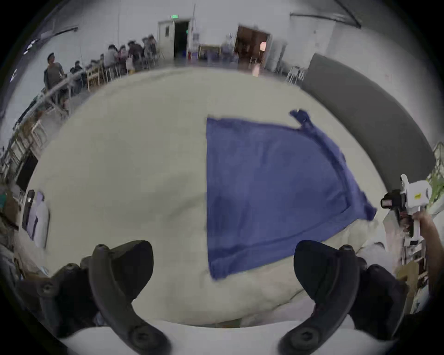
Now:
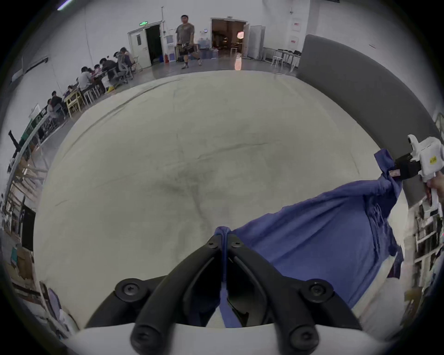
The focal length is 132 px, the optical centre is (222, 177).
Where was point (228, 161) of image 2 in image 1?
[233, 112]
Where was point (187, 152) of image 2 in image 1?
[208, 105]
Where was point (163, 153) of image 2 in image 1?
[192, 103]
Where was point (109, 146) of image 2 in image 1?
[148, 96]
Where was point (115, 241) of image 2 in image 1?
[145, 135]
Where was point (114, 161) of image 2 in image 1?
[153, 103]
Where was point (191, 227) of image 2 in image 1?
[204, 132]
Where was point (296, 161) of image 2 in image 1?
[279, 123]
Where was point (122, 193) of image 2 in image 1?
[159, 115]
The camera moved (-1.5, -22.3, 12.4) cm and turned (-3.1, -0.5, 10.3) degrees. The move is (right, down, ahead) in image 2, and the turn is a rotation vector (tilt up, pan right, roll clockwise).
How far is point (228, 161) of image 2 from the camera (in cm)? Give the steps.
In image 1: (233, 112)
Lens distortion: too large to triangulate
Depth by eye ~ 29.8 cm
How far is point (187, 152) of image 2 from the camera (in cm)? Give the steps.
In image 1: (208, 105)
Lens distortion: too large to triangulate
Depth by eye ~ 31.1 cm
